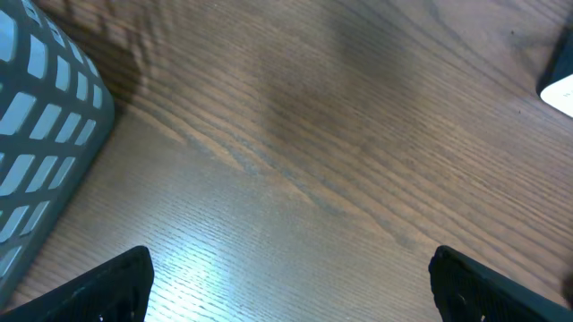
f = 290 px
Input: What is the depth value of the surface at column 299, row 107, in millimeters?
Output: 284 millimeters
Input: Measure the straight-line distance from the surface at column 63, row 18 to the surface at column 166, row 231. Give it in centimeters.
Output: 22.3 centimeters
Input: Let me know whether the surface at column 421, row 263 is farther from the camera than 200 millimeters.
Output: Yes
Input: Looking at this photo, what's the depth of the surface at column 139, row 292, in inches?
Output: 3.4 inches
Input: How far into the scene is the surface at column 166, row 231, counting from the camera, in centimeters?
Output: 26.5 centimeters
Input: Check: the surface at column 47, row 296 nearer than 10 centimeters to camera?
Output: Yes
